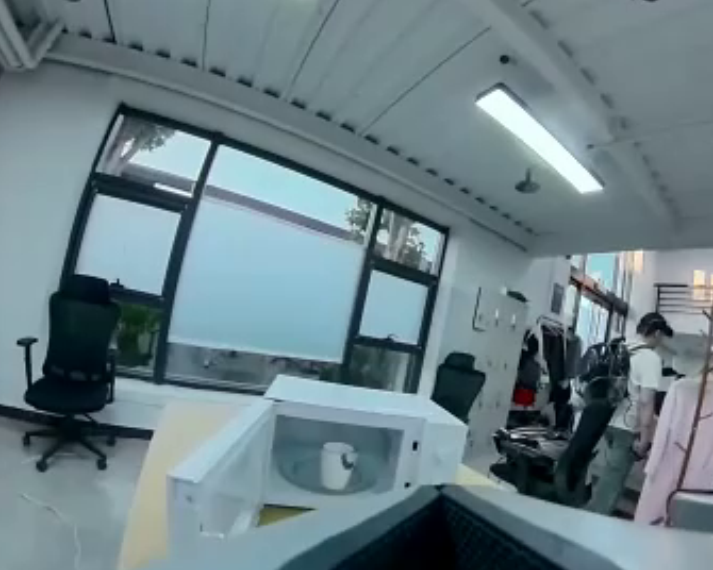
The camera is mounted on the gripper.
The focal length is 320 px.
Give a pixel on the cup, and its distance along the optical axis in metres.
<337, 466>, 0.65 m

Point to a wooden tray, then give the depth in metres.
There isn't a wooden tray in this view.

